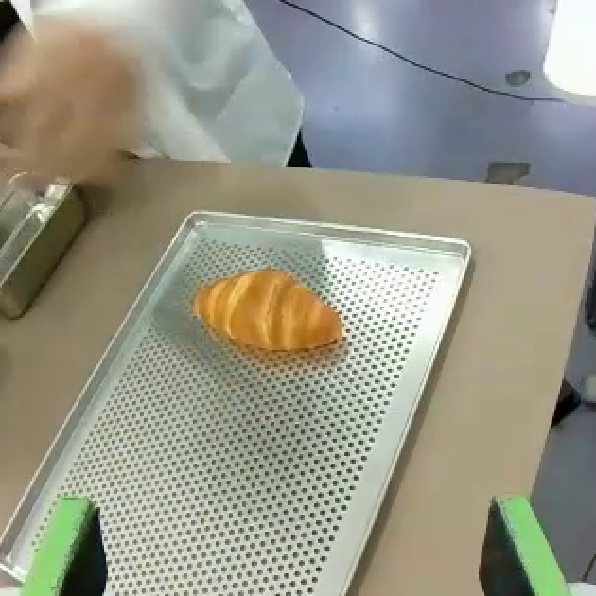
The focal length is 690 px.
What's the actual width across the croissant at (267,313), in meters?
Roughly 0.072 meters
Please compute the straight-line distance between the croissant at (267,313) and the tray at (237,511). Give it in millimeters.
Roughly 162 millimeters
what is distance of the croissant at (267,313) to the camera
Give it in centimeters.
Roughly 56.3 centimeters
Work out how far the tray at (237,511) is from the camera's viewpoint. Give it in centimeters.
Roughly 51.5 centimeters
